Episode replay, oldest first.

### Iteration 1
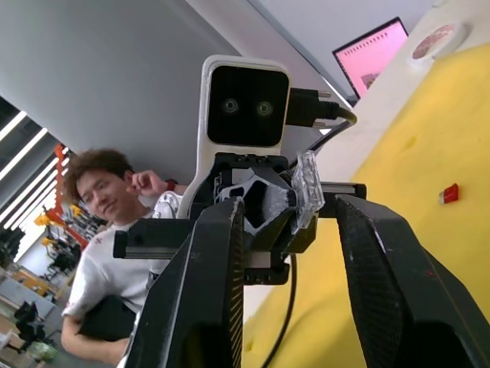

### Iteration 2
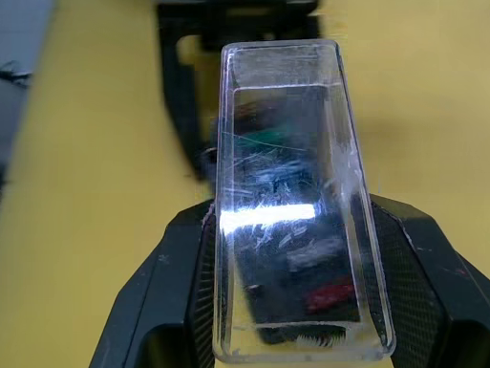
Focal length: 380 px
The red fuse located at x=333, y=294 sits 8 cm from the camera.
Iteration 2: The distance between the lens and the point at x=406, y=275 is 7 cm.
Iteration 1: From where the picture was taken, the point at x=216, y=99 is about 20 cm away.
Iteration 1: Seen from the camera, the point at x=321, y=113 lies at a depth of 22 cm.
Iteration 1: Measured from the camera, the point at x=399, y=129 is 52 cm away.
